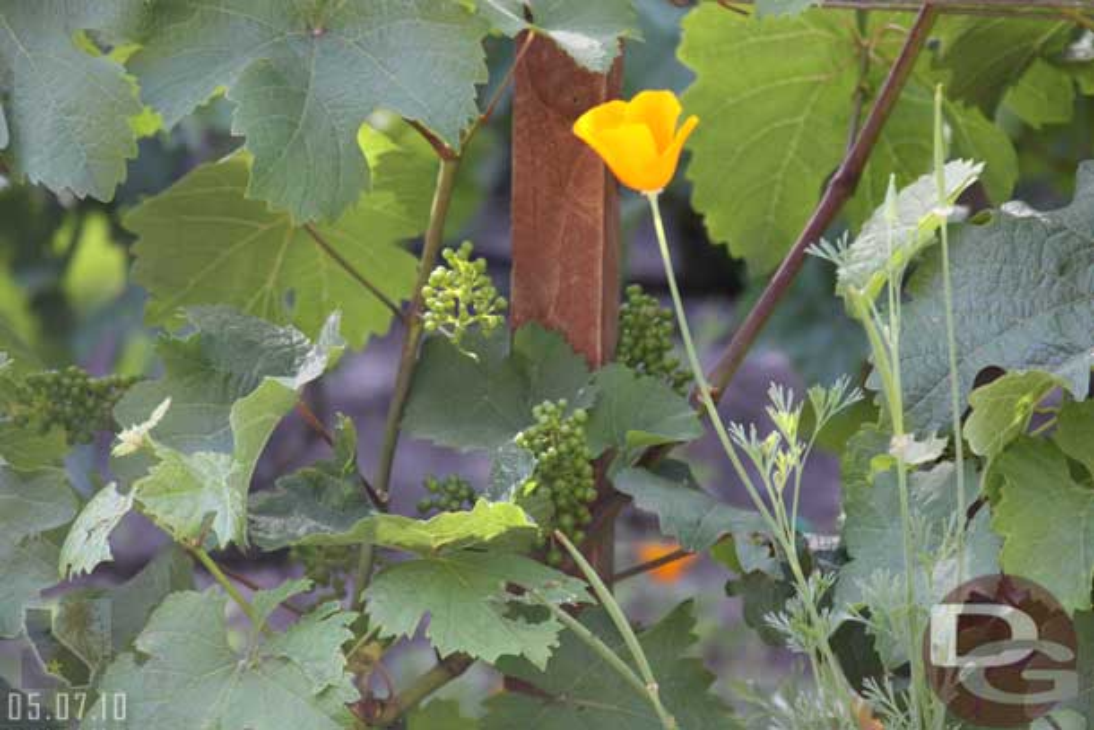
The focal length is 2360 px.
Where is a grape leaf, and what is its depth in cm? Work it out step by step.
Pixel: (282, 252)
Endpoints: (138, 255), (422, 226)
Apparent size = √((422 - 138)² + (255 - 226)²) = 285 px
Actual size ≈ 13.4 cm
Distance from the camera = focal length · actual size / apparent size = 2360 · 13.4 / 285 = 111.0 cm
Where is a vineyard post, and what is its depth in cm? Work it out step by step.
Pixel: (565, 219)
Endpoints: (547, 43), (601, 574)
Apparent size = √((601 - 547)² + (574 - 43)²) = 534 px
Actual size ≈ 22.9 cm
Distance from the camera = focal length · actual size / apparent size = 2360 · 22.9 / 534 = 101.2 cm
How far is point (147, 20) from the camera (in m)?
0.935
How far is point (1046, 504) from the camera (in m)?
0.898
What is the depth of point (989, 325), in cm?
92.6
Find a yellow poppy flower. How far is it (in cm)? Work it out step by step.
Pixel: (637, 137)
Endpoints: (574, 124), (682, 147)
Apparent size = √((682 - 574)² + (147 - 124)²) = 110 px
Actual size ≈ 4.0 cm
Distance from the camera = focal length · actual size / apparent size = 2360 · 4.0 / 110 = 85.8 cm
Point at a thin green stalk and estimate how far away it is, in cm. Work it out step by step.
Pixel: (725, 436)
Endpoints: (646, 196), (840, 684)
Apparent size = √((840 - 646)² + (684 - 196)²) = 525 px
Actual size ≈ 20.0 cm
Distance from the camera = focal length · actual size / apparent size = 2360 · 20.0 / 525 = 89.9 cm
